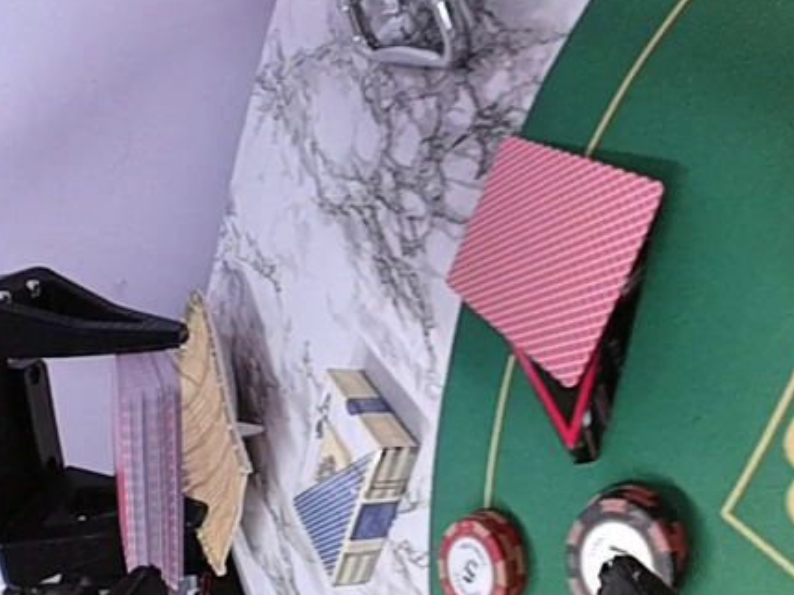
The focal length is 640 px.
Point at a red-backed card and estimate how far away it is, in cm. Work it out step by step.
Position in the image: (563, 219)
Edges: (512, 343), (587, 159)
Size in pixels = sqrt((587 - 512)^2 + (343 - 159)^2) = 199 px
True size: about 6.4 cm
Distance from the camera = focal length * true size / size in pixels = 640 * 6.4 / 199 = 20.6 cm
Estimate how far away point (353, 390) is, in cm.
30.2
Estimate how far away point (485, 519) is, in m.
0.217
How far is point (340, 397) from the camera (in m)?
0.298
